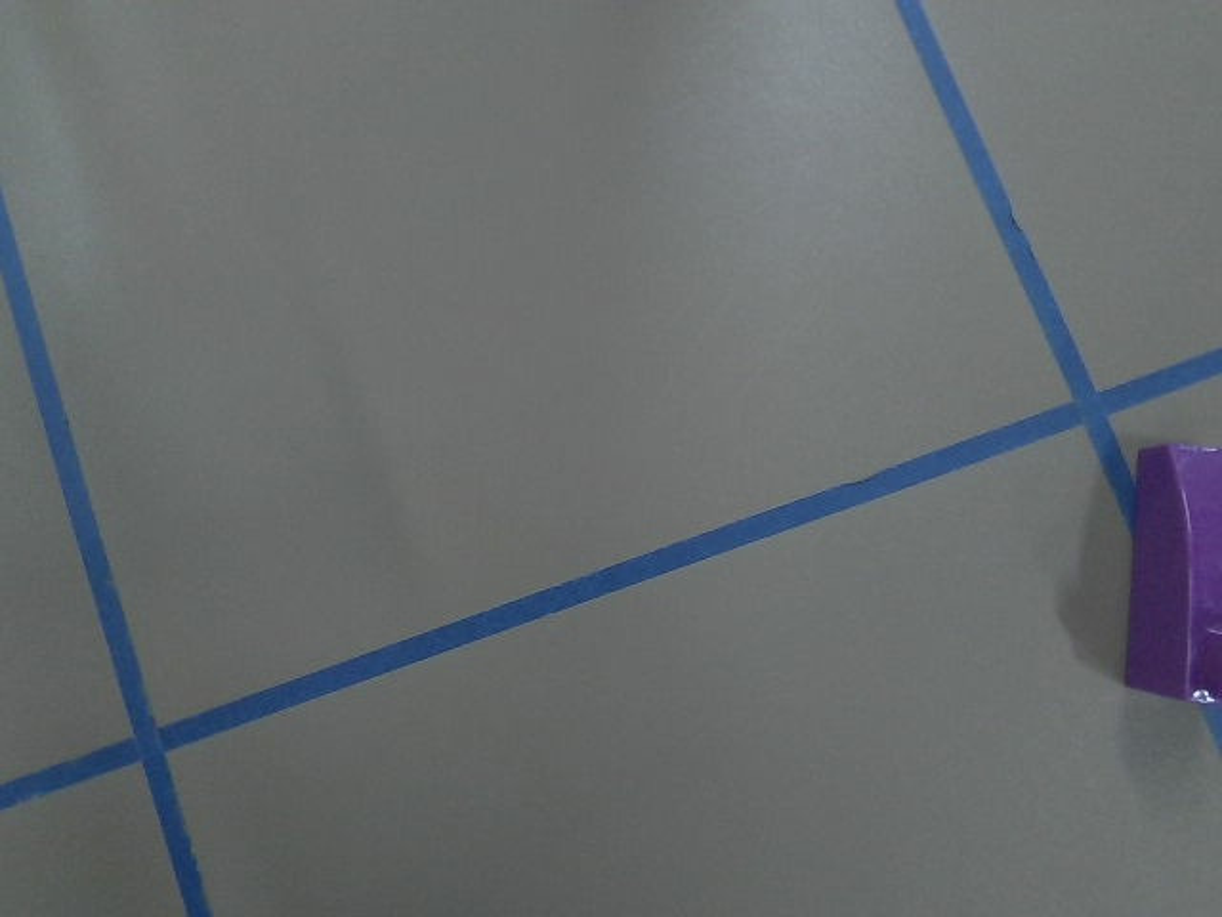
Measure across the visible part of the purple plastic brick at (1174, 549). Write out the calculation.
Real size ≈ 9.3 cm
Edge pixels: (1174, 446), (1174, 696)
Size in pixels = 696 − 446 = 250 px
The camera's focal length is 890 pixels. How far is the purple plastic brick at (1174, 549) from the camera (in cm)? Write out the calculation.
Distance from the camera = focal length × real size ÷ size in pixels = 890 × 9.3 ÷ 250 = 33.1 cm
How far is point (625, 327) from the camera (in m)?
0.367
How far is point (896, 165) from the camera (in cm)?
37.0
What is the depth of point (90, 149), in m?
0.381
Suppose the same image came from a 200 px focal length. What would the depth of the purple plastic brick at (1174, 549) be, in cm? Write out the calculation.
Distance from the camera = focal length × real size ÷ size in pixels = 200 × 9.3 ÷ 250 = 7.4 cm
